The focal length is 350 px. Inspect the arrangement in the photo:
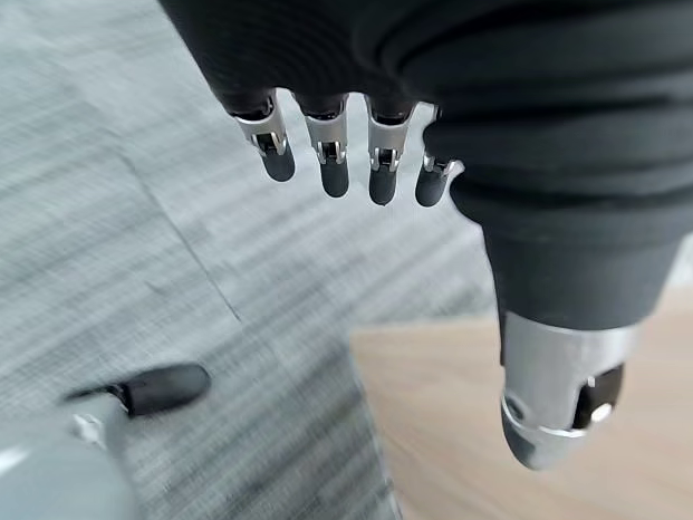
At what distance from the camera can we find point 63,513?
189 mm

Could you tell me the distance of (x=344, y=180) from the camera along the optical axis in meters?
0.19

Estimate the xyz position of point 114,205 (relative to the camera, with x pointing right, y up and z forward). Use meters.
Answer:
(-0.356, 0.082, 0.558)

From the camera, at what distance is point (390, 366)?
0.47 metres

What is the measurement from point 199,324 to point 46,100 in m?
0.41

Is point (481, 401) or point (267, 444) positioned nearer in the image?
point (481, 401)

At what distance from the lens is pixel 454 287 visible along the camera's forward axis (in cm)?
73.6

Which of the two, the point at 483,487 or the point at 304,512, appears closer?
the point at 483,487

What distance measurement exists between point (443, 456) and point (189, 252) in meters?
0.47

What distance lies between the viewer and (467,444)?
346mm

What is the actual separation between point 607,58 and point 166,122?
696 millimetres

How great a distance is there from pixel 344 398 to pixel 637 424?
46.8cm

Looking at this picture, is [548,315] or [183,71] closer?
[548,315]

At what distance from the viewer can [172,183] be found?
23.39 inches

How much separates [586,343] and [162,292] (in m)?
0.59

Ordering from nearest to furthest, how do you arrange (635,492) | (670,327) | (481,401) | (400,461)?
(670,327) → (635,492) → (481,401) → (400,461)

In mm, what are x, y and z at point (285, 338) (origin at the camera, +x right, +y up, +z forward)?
(-105, -135, 592)

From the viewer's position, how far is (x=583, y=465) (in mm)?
230

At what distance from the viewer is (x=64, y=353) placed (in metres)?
0.49

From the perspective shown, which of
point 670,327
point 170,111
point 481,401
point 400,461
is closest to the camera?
point 670,327

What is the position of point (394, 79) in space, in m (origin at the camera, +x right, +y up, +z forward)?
(0.009, 0.033, 0.066)

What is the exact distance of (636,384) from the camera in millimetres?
189

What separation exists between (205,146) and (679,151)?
26.49 inches
